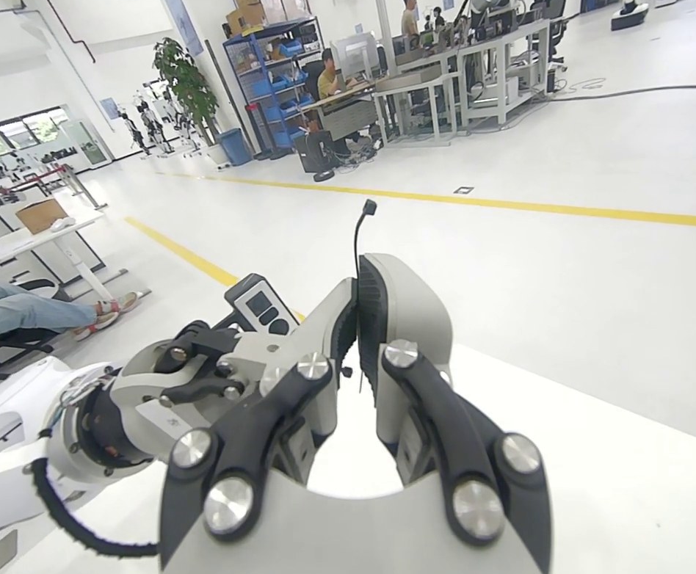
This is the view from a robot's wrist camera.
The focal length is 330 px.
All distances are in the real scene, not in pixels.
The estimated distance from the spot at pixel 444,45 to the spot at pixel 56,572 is 4.34 metres.
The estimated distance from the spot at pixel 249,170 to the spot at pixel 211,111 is 1.12 metres.
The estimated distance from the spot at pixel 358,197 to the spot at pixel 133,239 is 2.64 metres.
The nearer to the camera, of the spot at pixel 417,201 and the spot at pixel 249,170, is the spot at pixel 417,201.
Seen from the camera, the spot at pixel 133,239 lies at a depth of 3.71 metres.
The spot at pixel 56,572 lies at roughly 0.39 metres from the camera.
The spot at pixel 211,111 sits 4.92 metres from the camera.
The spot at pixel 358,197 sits 2.91 metres from the camera.
